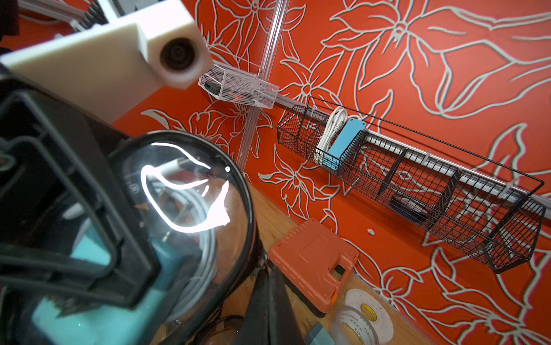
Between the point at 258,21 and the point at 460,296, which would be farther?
the point at 258,21

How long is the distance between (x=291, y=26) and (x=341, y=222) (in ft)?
2.326

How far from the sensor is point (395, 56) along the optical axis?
53.0 centimetres

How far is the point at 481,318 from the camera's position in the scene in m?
0.468

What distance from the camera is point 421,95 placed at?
50.2 centimetres

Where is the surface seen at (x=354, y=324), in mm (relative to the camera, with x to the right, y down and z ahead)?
(199, 339, 449)

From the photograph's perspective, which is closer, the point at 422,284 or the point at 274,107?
the point at 422,284

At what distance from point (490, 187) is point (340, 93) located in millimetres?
429

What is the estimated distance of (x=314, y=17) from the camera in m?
0.674

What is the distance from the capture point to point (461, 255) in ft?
1.587

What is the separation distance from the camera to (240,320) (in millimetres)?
398

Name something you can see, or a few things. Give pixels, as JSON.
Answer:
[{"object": "coiled white cable", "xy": [203, 233]}, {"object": "teal plug", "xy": [89, 322]}]

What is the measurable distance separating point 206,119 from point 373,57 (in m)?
0.602

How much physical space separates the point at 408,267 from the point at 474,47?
0.538 metres

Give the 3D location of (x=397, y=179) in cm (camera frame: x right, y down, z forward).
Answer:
(36.6, 3.1, 55.2)

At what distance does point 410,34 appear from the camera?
50.4 cm

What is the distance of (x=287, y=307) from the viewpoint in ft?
0.226

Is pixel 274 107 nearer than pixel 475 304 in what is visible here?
No
